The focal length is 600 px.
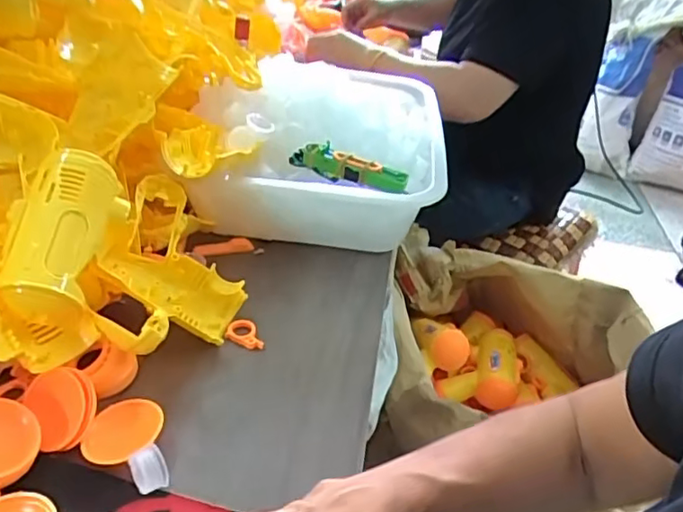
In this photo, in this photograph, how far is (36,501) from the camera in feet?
1.215

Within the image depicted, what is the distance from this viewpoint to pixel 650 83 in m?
2.309

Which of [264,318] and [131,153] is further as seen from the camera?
[131,153]

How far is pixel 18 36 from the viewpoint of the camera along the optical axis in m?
0.546

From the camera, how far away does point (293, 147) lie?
2.070 feet

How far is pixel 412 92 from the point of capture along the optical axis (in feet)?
2.698

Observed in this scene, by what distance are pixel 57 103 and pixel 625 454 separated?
534 millimetres

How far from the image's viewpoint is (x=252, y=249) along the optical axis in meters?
0.631

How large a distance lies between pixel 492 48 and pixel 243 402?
26.34 inches

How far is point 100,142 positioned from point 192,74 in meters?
0.160

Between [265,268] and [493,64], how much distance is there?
0.521 m

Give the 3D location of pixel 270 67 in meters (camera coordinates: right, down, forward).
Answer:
(-0.082, -0.218, 0.692)

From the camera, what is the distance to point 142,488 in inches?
15.31

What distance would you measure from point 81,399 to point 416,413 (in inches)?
15.62

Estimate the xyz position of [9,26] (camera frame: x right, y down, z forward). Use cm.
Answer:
(-30.6, -21.2, 55.7)

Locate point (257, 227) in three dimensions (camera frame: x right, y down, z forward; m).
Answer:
(-0.088, -0.030, 0.627)

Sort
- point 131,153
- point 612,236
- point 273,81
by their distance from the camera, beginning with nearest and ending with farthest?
point 131,153, point 273,81, point 612,236

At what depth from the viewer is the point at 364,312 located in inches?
22.20

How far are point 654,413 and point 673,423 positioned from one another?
1.8 centimetres

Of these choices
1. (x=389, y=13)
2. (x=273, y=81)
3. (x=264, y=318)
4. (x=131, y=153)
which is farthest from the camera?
(x=389, y=13)

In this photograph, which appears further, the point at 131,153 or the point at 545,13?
the point at 545,13

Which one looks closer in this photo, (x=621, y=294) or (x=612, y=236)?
(x=621, y=294)

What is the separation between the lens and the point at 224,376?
19.01 inches
